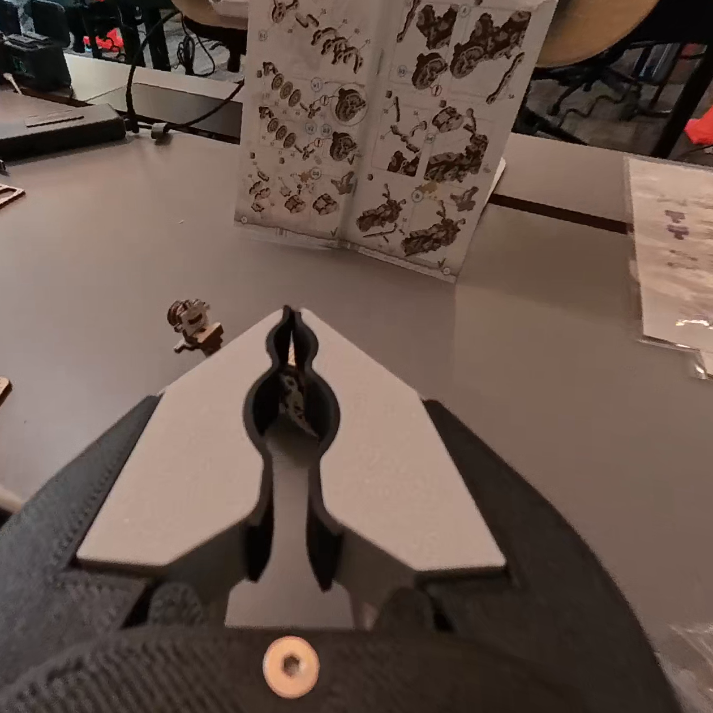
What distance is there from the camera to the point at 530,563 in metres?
0.069

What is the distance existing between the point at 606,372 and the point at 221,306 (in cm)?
23.0

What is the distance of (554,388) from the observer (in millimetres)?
266

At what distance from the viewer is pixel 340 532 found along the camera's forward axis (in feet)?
0.229

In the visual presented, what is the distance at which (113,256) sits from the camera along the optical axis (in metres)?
0.314

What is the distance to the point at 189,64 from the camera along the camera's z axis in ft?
5.823

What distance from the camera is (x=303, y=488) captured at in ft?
0.673

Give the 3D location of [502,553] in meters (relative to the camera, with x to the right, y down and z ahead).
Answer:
(0.020, 0.028, 0.070)

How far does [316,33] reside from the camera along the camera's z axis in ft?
0.914

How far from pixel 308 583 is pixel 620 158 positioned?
1.673 feet

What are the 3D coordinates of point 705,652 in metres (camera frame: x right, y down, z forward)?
(0.119, 0.104, 0.181)

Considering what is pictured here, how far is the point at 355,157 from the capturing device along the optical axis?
1.024 feet

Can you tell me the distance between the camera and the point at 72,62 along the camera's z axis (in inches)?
25.88

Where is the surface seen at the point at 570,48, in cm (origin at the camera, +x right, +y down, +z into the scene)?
(11.5, -17.2, 27.3)

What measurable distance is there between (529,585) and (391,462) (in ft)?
0.087
